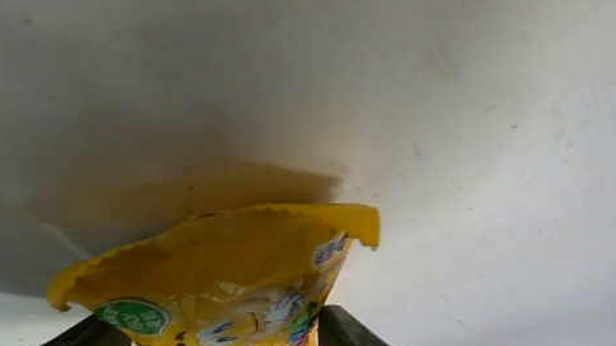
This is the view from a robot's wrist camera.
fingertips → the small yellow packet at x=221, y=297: 40 mm.
